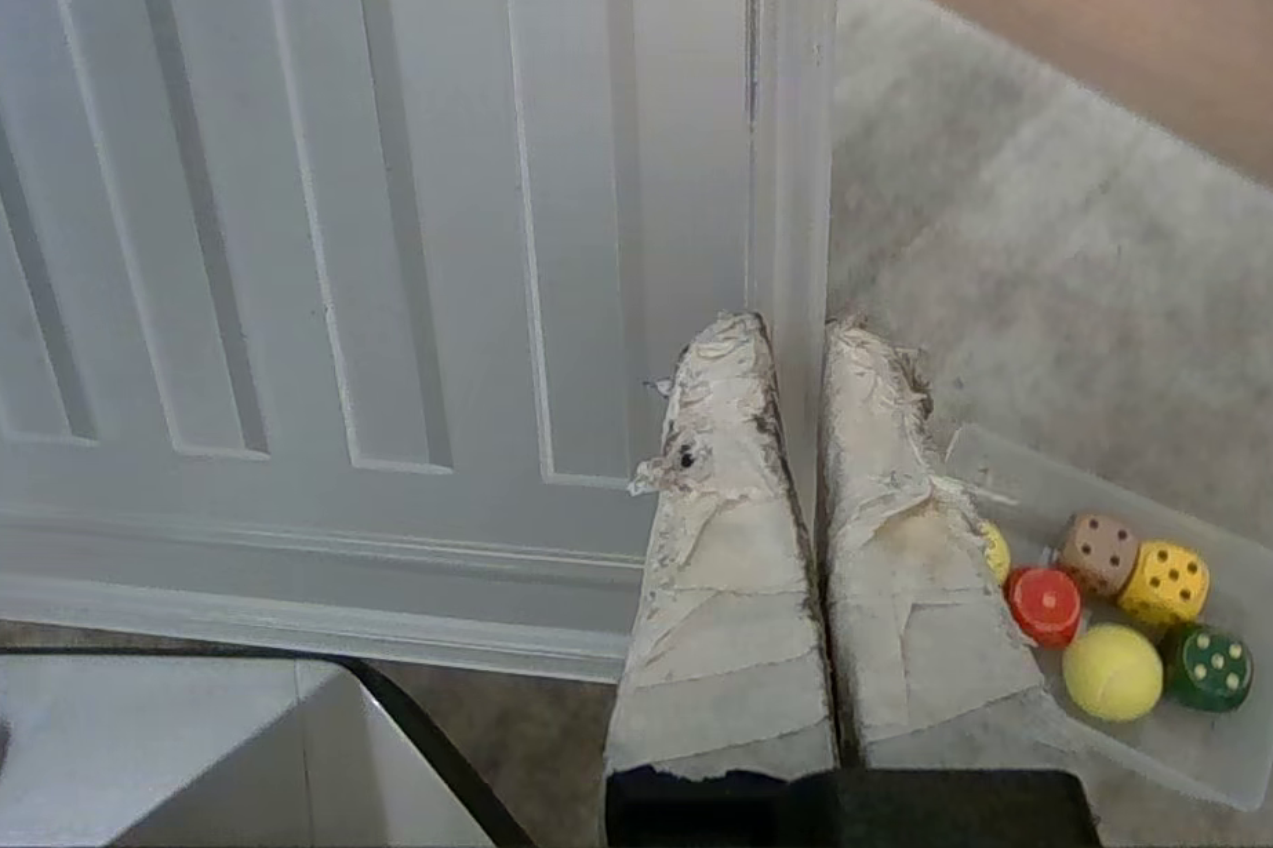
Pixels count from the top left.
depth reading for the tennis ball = 621 mm.
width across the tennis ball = 66 mm.
